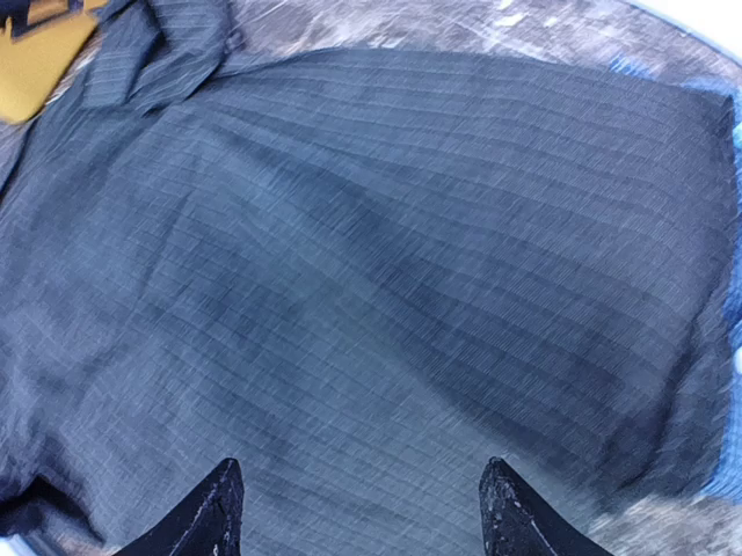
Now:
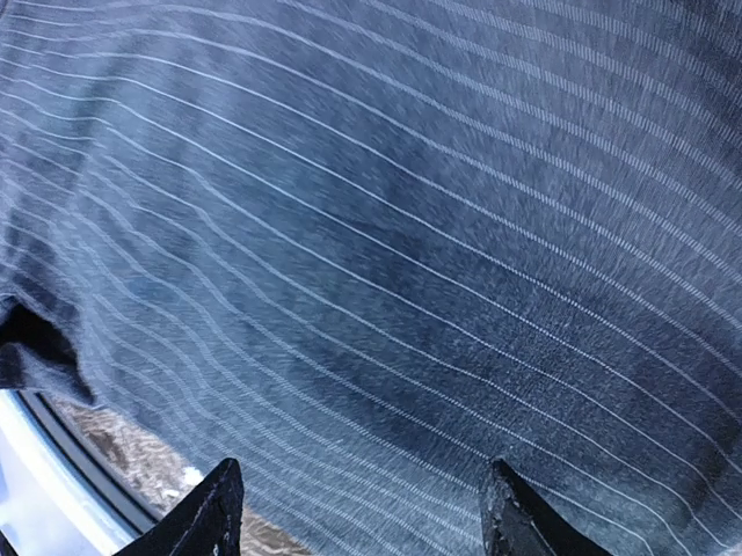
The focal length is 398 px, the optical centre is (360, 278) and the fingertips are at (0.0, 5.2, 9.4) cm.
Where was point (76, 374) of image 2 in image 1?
[89, 526]
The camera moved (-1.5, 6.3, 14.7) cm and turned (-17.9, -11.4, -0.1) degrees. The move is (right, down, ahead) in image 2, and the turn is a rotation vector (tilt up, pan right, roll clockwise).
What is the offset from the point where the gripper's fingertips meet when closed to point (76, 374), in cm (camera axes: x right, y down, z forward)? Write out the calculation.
Same point in image 1: (89, 526)
Lens distortion: too large to triangulate
Estimated depth ≈ 17.0 cm
Right of the camera ≈ -15.2 cm
Down from the camera ≈ 5.1 cm
Offset = (right, down, depth) - fingertips = (-15.2, 5.1, 17.0) - (0.0, 5.2, 9.4) = (-15.2, -0.1, 7.6) cm
Between the fingers? no
